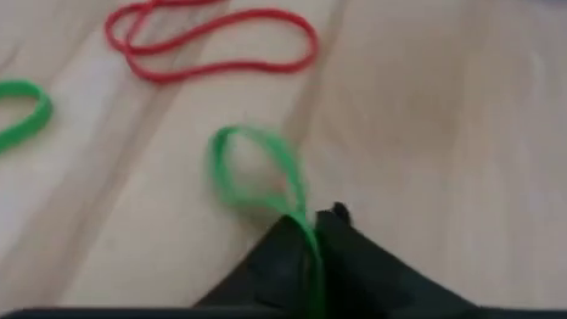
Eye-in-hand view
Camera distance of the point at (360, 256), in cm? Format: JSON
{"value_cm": 7.7}
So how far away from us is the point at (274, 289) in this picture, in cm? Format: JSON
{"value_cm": 6.5}
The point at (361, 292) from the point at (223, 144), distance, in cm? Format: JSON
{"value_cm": 6.9}
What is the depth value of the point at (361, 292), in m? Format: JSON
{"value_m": 0.068}
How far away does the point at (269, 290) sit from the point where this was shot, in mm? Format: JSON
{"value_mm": 64}
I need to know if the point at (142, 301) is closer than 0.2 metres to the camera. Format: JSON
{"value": true}
